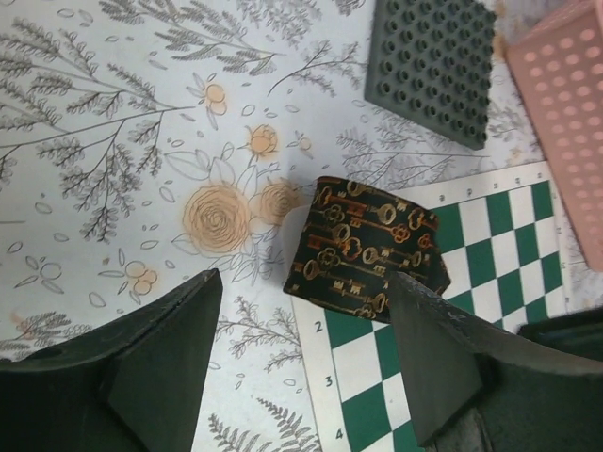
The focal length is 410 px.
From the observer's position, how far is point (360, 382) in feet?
0.90

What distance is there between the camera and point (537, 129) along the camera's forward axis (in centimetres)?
39.8

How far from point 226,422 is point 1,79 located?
0.668 feet

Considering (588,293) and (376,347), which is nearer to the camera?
(376,347)

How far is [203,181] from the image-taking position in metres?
0.23

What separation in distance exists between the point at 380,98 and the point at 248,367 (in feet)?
0.66

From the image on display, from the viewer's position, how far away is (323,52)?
0.27 meters

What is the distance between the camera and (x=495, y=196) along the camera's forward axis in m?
0.36

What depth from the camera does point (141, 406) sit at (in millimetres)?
81

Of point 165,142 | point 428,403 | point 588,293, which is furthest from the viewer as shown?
point 588,293

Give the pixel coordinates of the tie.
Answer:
(367, 247)

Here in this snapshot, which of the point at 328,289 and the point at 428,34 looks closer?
the point at 328,289

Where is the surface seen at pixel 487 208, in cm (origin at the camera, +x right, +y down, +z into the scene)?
(16.6, -1.6, 35.7)

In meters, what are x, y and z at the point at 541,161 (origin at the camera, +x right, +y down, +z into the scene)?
(0.243, -0.065, 0.404)

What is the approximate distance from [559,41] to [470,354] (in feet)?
1.21

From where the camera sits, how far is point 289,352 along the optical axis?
0.25m

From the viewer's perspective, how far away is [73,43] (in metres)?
0.20

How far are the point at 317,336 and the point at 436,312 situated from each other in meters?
0.17
